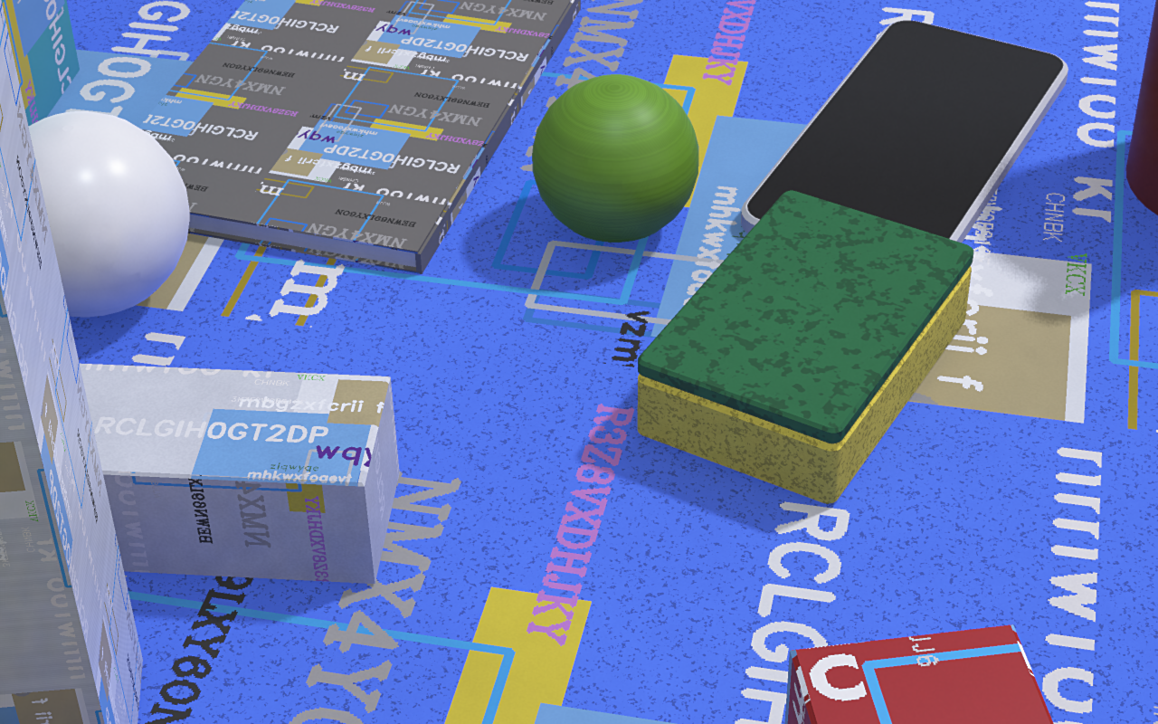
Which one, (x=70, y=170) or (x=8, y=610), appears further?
(x=70, y=170)

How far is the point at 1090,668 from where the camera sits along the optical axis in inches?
22.75

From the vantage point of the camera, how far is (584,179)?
69.6 centimetres

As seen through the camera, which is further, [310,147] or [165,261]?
[310,147]

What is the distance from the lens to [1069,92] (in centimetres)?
80.1

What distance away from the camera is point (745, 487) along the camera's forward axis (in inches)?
25.03

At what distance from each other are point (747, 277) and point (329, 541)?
160 mm

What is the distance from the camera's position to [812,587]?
603mm

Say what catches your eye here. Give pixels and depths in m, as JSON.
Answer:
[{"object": "ball", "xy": [615, 158], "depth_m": 0.693}, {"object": "phone", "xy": [919, 129], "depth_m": 0.768}]

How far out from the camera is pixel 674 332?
644mm

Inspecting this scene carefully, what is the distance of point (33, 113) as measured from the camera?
30.95 inches

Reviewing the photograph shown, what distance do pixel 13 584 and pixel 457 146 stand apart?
1.045ft

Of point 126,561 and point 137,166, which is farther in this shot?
point 137,166

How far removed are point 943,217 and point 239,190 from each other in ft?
0.800

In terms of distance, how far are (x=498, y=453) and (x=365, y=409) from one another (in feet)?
0.192

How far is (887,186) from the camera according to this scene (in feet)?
2.430

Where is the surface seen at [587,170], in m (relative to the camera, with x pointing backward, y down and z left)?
(-0.695, -0.063, -0.003)

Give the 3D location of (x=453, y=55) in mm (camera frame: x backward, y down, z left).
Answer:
(-810, -117, 48)
